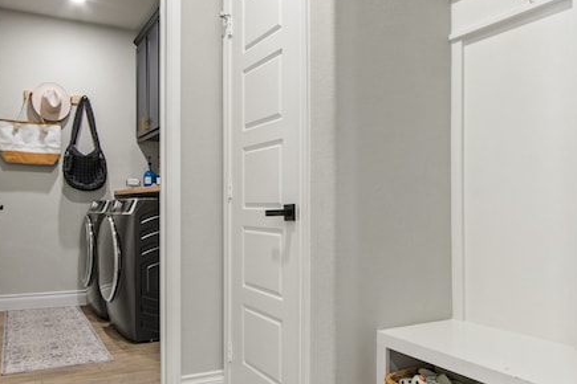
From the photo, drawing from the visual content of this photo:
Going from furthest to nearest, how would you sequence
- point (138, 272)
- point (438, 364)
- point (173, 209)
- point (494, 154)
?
point (138, 272), point (173, 209), point (494, 154), point (438, 364)

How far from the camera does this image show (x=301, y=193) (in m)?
1.78

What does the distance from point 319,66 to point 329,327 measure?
870 millimetres

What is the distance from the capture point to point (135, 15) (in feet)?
14.2

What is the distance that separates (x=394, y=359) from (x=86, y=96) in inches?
153

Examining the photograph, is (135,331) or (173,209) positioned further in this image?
(135,331)

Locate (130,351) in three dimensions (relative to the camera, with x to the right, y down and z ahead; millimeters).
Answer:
(-1004, 1015, 3085)

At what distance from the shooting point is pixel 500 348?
1.45 meters

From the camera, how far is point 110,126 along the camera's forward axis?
4601mm

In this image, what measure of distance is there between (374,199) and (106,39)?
383 cm

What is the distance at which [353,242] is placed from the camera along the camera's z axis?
1638mm

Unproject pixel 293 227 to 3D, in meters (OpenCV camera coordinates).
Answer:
(0.02, 0.13, 1.84)

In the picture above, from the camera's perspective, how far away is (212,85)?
7.86ft

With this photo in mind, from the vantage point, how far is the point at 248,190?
2172 millimetres

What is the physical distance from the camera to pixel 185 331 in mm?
2289

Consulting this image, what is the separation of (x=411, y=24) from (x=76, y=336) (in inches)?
117

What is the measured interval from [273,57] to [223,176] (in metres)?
0.66

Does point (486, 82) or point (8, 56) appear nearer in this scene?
point (486, 82)

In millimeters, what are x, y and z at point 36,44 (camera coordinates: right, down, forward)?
(-2239, -1311, 4322)

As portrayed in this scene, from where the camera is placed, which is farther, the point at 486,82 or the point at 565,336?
the point at 486,82

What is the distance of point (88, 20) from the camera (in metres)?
4.45

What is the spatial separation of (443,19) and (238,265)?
1.32 m

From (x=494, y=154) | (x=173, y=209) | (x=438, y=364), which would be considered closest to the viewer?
(x=438, y=364)
